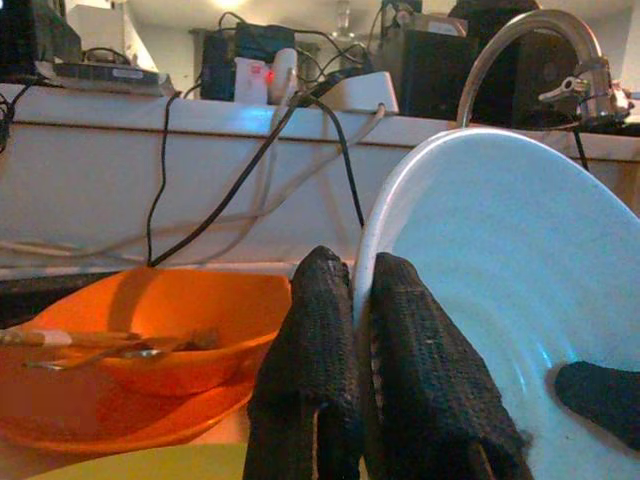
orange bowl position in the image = (160, 319)
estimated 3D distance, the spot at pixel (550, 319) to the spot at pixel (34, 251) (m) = 0.487
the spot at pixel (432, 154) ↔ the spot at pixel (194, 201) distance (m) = 0.394
